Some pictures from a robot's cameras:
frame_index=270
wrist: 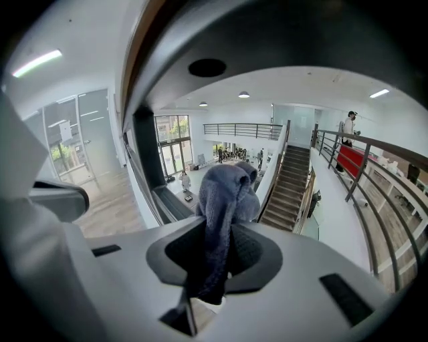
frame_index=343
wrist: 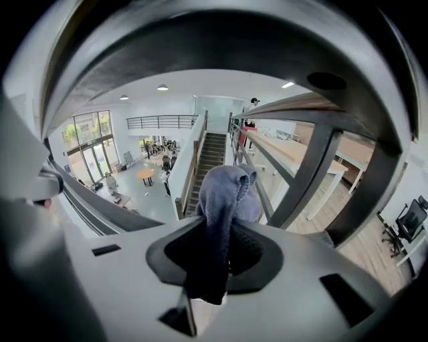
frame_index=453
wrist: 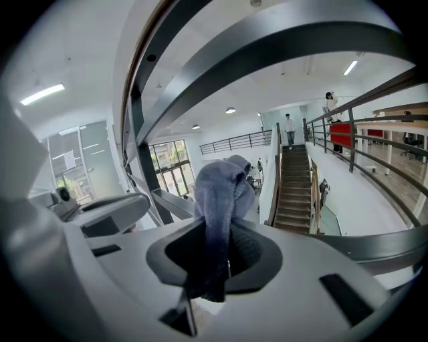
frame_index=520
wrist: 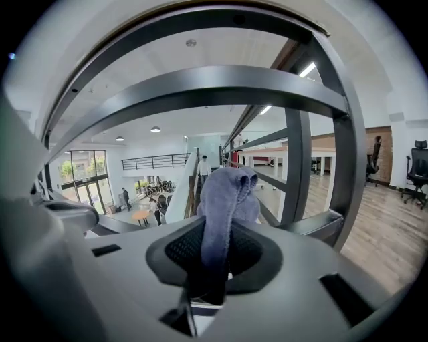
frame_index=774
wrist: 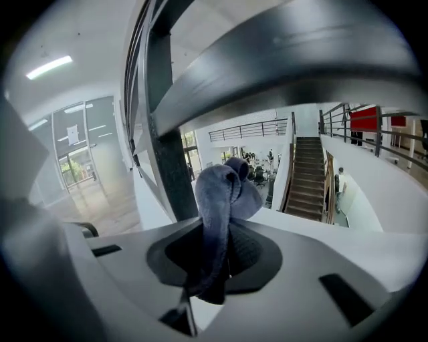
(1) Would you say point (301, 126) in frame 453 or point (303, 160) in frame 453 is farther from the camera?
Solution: Point (301, 126) in frame 453.
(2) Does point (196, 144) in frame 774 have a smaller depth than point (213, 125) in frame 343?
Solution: No.
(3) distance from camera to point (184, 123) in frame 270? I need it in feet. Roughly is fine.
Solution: 24 feet.
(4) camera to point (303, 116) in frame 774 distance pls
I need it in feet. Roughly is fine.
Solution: 15 feet.
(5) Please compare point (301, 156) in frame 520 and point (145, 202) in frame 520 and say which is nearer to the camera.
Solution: Point (301, 156) in frame 520.
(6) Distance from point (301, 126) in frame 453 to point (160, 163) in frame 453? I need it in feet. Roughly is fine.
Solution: 32 feet.
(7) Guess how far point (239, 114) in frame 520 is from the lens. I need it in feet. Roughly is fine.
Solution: 19 feet.
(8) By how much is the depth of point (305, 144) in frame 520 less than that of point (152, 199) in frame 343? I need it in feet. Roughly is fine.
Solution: 14 feet.
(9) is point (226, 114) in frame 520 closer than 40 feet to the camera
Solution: Yes.
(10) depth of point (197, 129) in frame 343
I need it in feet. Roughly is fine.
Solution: 15 feet.
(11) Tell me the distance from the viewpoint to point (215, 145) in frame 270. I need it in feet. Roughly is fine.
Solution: 33 feet.
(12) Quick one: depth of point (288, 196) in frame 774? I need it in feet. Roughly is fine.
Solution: 10 feet.
